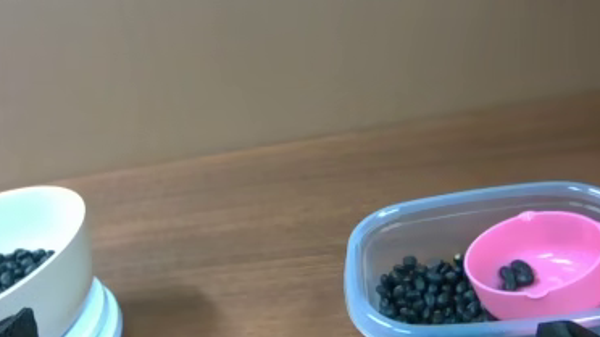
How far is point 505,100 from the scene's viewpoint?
0.604m

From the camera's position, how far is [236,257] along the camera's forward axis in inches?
17.68

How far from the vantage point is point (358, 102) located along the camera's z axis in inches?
24.26

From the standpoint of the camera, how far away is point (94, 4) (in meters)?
0.581

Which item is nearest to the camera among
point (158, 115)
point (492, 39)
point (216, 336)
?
point (216, 336)

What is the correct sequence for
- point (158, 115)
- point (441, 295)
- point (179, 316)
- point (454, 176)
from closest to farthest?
1. point (441, 295)
2. point (179, 316)
3. point (454, 176)
4. point (158, 115)

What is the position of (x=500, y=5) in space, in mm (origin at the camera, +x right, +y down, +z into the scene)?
(215, -175, 556)

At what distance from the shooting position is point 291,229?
0.467 metres

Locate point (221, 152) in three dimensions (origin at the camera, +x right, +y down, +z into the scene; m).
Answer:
(-0.098, -0.021, 0.652)

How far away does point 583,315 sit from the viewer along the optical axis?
23.3 centimetres

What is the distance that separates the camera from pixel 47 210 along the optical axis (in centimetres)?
40.2

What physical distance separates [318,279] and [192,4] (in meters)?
0.346

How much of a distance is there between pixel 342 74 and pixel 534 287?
35.5 cm

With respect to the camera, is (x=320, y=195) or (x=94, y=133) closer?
(x=320, y=195)

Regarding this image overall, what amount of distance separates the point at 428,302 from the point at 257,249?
7.19 inches

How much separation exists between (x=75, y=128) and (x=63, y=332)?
1.257 ft

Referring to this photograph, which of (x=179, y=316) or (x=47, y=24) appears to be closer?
(x=179, y=316)

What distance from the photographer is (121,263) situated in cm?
47.5

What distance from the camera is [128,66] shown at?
2.012 ft

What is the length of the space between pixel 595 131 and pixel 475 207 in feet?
0.866

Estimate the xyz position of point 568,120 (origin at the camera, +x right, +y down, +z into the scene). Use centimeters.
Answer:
(27.7, -5.0, 54.0)

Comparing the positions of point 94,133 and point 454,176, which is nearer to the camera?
point 454,176
